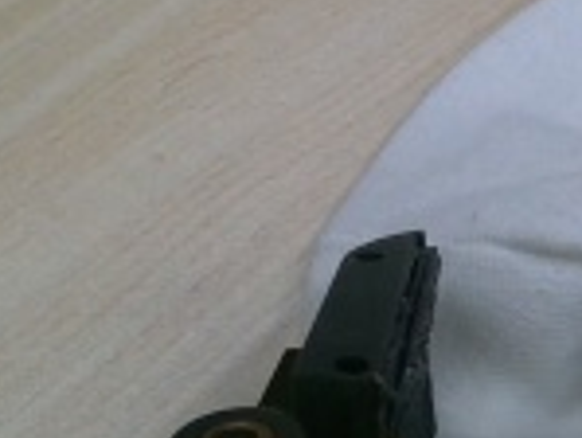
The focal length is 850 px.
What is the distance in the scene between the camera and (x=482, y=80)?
0.128m

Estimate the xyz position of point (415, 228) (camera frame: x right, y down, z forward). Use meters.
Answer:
(0.015, 0.001, 0.102)

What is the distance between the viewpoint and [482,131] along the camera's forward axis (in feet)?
0.374

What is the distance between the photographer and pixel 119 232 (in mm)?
125

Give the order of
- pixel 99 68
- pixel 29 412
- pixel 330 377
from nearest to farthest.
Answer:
pixel 330 377, pixel 29 412, pixel 99 68

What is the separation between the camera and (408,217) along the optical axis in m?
0.104

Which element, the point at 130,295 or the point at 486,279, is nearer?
the point at 486,279

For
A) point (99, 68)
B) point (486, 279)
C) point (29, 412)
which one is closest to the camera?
point (486, 279)

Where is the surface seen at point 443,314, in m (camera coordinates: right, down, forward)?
(0.017, 0.011, 0.095)

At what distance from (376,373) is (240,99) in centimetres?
7.3

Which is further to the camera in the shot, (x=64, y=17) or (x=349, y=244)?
(x=64, y=17)

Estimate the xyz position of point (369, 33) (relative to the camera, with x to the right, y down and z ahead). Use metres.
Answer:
(0.013, -0.030, 0.140)

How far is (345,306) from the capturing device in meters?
0.082

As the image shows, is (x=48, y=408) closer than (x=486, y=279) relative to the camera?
No

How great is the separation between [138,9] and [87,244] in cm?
4.1

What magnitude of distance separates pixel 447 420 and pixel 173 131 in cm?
6.3

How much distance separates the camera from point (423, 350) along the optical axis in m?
0.085

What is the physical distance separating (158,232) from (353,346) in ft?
0.184

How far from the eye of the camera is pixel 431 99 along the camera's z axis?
0.426 feet

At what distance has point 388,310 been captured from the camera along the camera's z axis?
0.262ft

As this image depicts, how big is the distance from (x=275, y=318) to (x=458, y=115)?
0.038 meters

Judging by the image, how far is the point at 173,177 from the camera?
0.423ft

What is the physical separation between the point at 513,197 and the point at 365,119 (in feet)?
0.122
